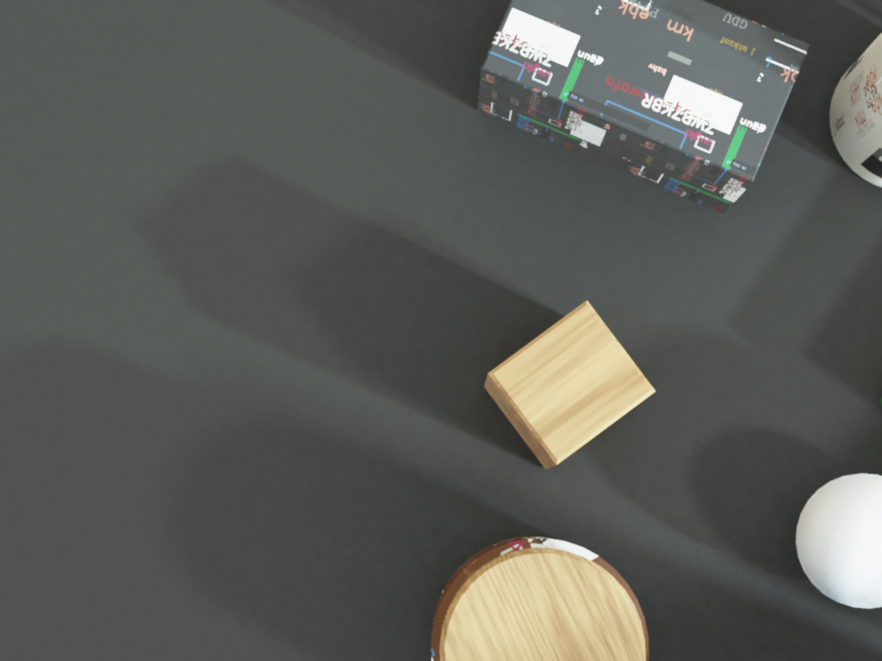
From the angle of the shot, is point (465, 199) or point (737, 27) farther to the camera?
point (465, 199)

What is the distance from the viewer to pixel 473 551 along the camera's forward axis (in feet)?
2.45

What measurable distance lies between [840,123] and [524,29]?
15.3 centimetres

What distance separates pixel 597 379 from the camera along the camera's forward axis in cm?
68.3

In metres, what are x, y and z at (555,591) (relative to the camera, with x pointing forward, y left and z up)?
(0.651, -0.044, -0.100)

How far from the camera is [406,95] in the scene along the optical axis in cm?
77.0

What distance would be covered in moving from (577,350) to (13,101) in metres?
0.29

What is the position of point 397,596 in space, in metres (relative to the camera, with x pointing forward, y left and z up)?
(0.746, 0.019, -0.117)

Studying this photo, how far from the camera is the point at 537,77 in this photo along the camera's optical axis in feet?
2.28

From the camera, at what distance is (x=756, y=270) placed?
0.76 metres

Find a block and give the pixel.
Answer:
[567,386]

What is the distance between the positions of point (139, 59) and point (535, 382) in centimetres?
24.4

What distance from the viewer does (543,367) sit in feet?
2.24

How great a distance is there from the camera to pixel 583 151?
761mm

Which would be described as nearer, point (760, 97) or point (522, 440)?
point (760, 97)

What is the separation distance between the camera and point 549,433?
26.78 inches

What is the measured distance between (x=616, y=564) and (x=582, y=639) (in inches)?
4.01

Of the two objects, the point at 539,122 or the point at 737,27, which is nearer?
the point at 737,27
